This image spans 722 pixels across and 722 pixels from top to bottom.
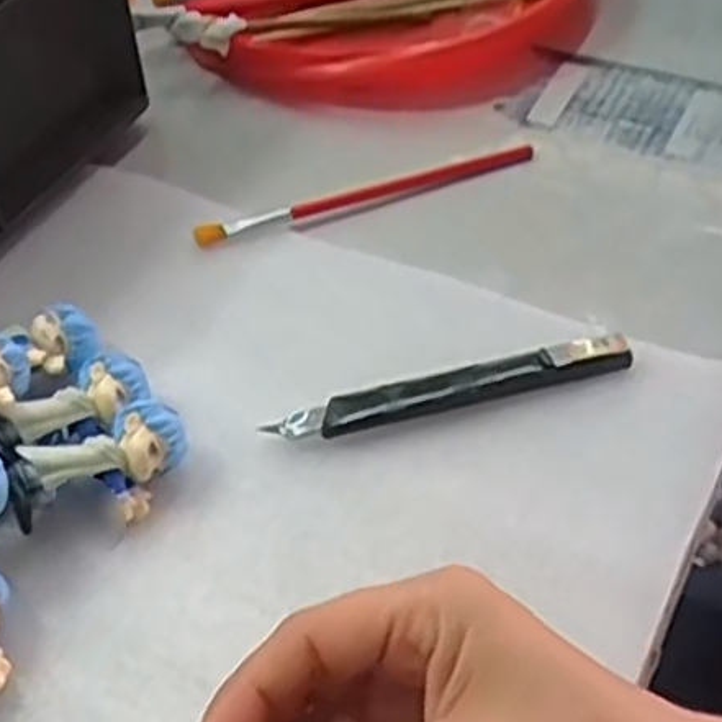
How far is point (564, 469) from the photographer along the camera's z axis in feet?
1.283

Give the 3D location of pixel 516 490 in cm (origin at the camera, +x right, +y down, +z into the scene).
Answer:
(5.4, 4.5, 38.5)

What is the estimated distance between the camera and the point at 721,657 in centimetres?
54.4

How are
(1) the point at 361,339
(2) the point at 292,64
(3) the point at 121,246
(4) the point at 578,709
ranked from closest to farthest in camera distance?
(4) the point at 578,709, (1) the point at 361,339, (3) the point at 121,246, (2) the point at 292,64

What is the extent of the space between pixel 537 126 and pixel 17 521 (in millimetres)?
322

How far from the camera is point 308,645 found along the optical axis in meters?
0.257

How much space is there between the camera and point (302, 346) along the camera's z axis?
43.7 centimetres

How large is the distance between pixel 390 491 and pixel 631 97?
285 mm

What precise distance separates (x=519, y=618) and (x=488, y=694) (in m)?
0.026

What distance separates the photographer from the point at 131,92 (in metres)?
0.546

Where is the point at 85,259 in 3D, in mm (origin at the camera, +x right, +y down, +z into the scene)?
(-122, -45, 481)

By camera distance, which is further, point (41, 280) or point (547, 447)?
point (41, 280)

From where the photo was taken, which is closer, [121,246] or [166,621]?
[166,621]

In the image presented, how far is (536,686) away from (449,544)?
4.79 inches

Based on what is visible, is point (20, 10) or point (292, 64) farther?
point (292, 64)

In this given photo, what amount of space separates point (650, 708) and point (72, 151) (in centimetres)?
38.2

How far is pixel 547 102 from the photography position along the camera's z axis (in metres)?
0.565

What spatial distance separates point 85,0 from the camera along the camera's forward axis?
49.9 centimetres

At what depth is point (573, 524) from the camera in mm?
377

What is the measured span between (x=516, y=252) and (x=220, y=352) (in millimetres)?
158

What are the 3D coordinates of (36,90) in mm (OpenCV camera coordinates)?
(-144, -120, 481)

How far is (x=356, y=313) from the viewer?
450mm

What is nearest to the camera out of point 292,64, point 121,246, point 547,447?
point 547,447
